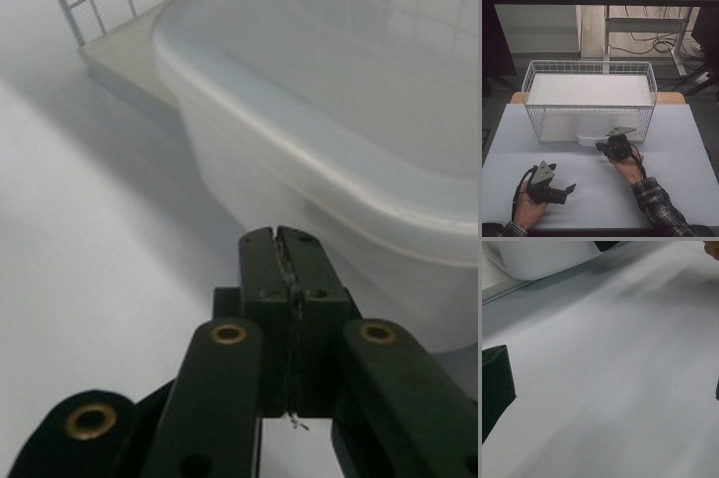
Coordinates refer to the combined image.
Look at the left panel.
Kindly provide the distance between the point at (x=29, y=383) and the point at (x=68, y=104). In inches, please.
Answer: 6.5
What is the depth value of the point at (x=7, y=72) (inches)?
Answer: 11.2
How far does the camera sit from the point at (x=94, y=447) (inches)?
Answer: 2.1
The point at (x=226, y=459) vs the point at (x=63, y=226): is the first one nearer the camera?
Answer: yes
